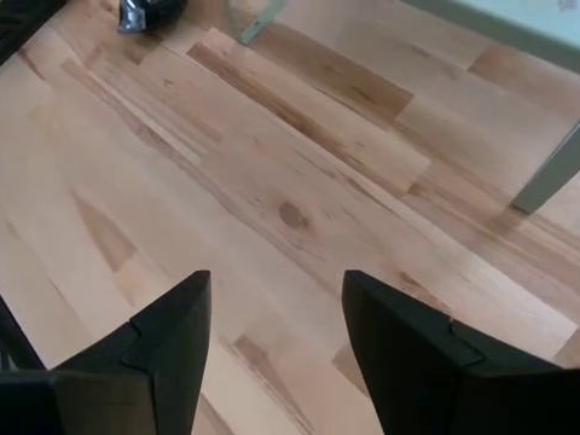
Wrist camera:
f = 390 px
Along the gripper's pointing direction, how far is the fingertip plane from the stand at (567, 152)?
Still 4.7 inches.
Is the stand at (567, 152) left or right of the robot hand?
From what I can see, right.
